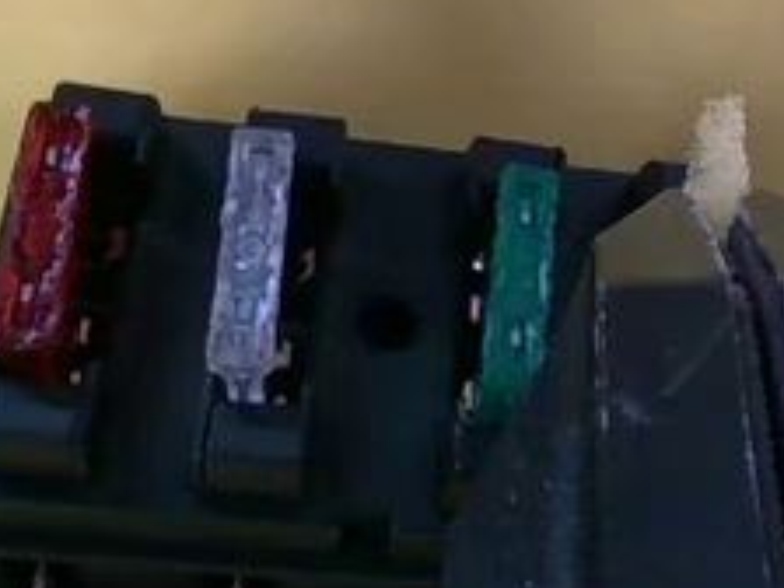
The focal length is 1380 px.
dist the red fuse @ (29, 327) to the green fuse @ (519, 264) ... 1.4 in
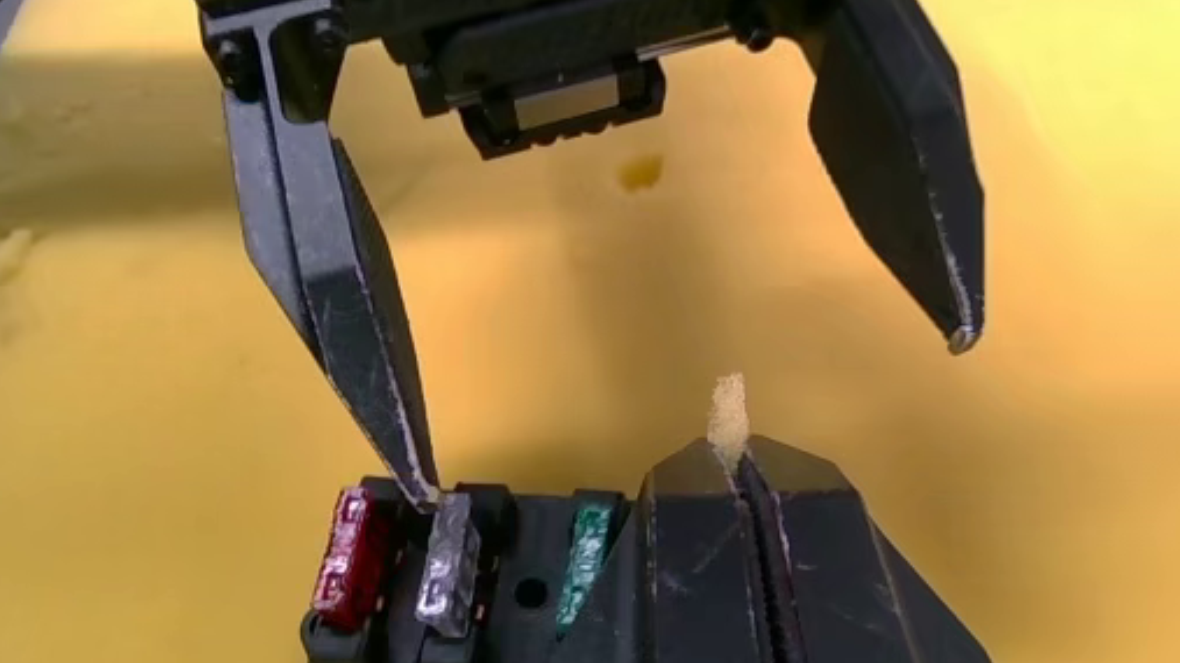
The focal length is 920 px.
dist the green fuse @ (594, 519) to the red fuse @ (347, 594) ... 1.4 in
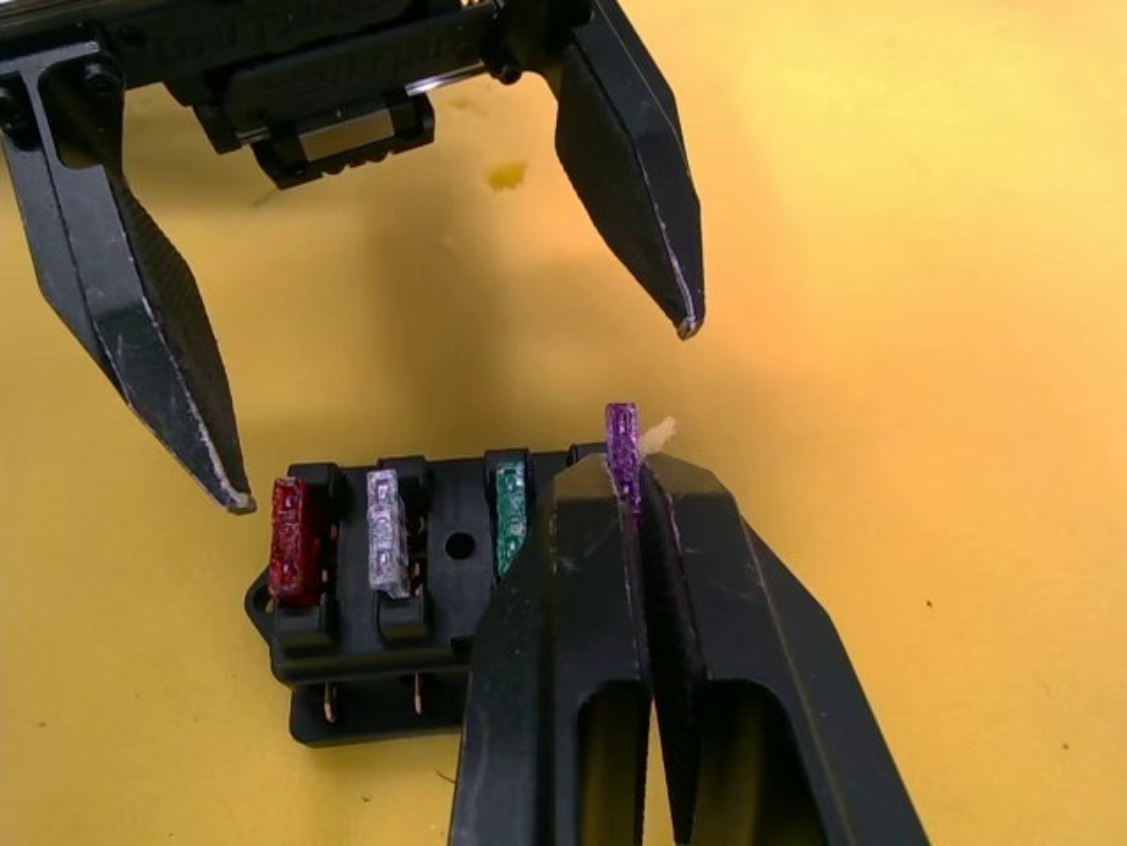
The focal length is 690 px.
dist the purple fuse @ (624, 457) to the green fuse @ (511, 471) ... 1.3 in
